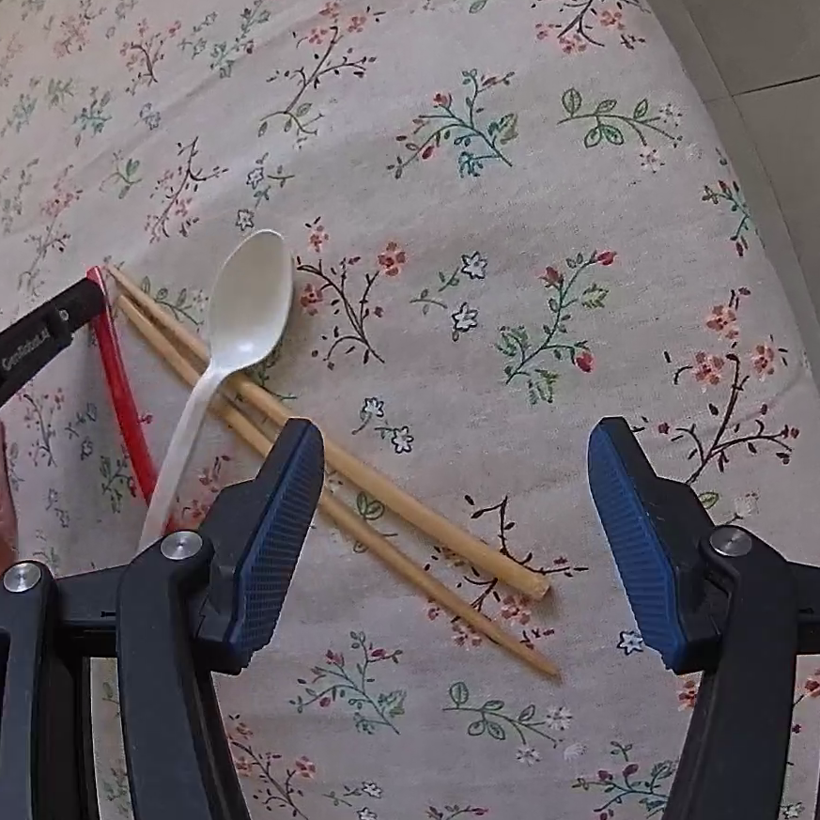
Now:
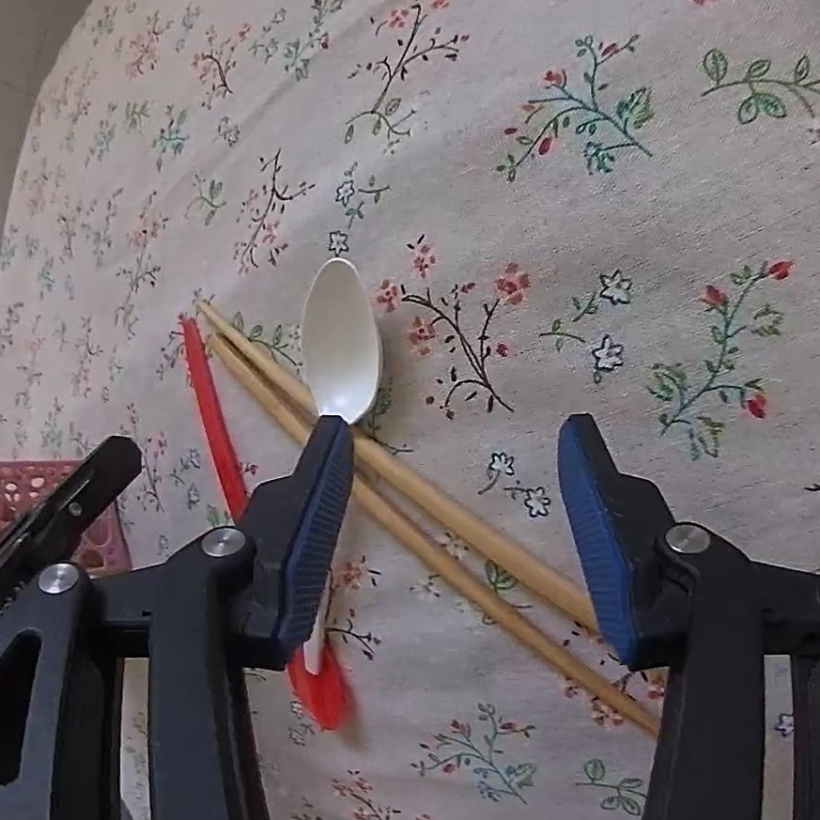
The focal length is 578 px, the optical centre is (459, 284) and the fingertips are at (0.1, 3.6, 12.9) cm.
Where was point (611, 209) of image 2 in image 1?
[475, 206]
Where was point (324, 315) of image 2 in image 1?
[236, 282]
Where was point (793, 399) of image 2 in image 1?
[614, 358]
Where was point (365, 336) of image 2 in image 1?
[275, 303]
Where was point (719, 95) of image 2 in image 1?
[571, 124]
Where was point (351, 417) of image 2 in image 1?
[246, 366]
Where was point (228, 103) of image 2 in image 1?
[153, 91]
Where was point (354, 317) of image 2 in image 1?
[266, 285]
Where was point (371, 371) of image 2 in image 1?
[273, 332]
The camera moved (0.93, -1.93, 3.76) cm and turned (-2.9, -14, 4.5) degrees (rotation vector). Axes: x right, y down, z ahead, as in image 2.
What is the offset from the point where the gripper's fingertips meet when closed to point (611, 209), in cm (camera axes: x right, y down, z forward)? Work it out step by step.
In image 1: (475, 206)
Lens distortion: small
Corrected for the turn = (475, 206) rotated by (2.9, 14, -4.5) degrees = (613, 166)
Parallax in y = 166 - 209 = -43 px
Pixels from centre = 166 - 284 = -118 px
Depth = (focal length * move down - pixels from centre * move ahead) / parallax = (578 * (-1.93) - (-118) * 3.76) / (-43) = (-1115.54 - (-443.68)) / (-43) = -671.86 / (-43) = 15.6 cm
Right of the camera ≈ 4.3 cm
Down from the camera ≈ -2.1 cm
Offset = (right, down, depth) - fingertips = (4.3, -2.1, 15.6) - (0.1, 3.6, 12.9) = (4.2, -5.7, 2.7) cm
Would closing now pinch that exact spot? no
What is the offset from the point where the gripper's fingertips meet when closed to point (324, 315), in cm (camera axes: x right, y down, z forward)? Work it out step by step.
In image 1: (236, 282)
Lens distortion: too large to triangulate
Depth ≈ 18.9 cm
Right of the camera = (x - centre x) * depth / focal length = (324 - 459) * 18.9 / 578 = -4.4 cm
Down from the camera = (y - centre y) * depth / focal length = (315 - 284) * 18.9 / 578 = 1.0 cm
Offset = (right, down, depth) - fingertips = (-4.4, 1.0, 18.9) - (0.1, 3.6, 12.9) = (-4.5, -2.6, 6.0) cm
Would closing now pinch that exact spot? no
